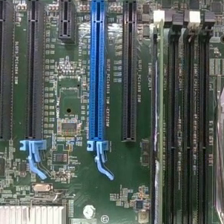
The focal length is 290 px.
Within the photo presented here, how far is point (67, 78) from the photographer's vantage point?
0.202 m

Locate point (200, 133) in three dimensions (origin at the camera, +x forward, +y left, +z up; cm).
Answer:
(18.7, -5.8, -1.4)

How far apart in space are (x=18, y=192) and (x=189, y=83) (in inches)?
5.29

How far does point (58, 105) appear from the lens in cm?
20.1

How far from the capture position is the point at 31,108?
0.197 metres

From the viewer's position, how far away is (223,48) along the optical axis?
193mm

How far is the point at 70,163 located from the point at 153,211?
0.063 metres

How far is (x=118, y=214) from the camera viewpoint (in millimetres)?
190

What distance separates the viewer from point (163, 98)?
19.3 centimetres

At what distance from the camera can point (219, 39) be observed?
194mm

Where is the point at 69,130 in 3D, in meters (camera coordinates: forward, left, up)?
(0.199, 0.028, -0.012)

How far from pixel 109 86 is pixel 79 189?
7.1cm

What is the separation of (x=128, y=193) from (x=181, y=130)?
54 mm

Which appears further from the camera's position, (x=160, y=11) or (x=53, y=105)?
(x=53, y=105)

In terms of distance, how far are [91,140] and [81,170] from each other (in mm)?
24

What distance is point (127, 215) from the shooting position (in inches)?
7.46

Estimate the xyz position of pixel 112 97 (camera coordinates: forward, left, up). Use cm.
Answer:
(19.8, -0.1, 0.9)

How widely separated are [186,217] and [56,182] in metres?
0.089

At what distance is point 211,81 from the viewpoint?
192 millimetres
